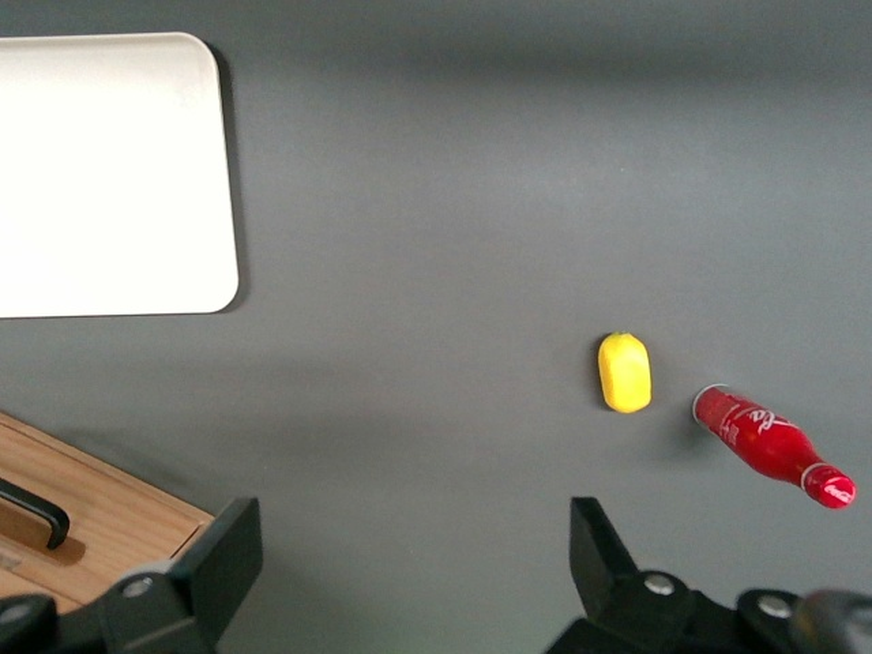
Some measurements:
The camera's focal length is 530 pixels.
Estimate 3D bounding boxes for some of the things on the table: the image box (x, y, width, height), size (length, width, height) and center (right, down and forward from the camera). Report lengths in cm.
- red bottle: [692, 384, 164, 126], [4.5, 3.2, 19.0], [28.4, 9.4, 46.1] cm
- yellow block: [598, 332, 53, 81], [7.3, 4.3, 5.1], [18.4, 4.4, 52.3] cm

